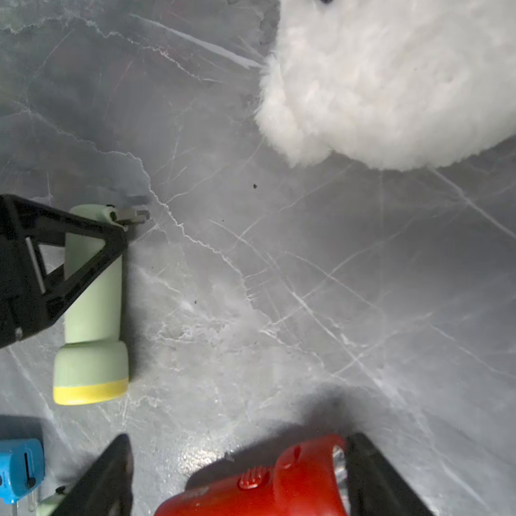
(1) How far to the left or right of where the gripper is pointing is the red flashlight?
Solution: 1.6 centimetres to the right.
(2) how far forward along the tool axis is the red flashlight relative to the finger tips
Solution: 3.1 centimetres.
(3) How far should the fingers shift up or down, in the wrist frame, to be in line with the red flashlight?
Solution: 8.4 centimetres down.
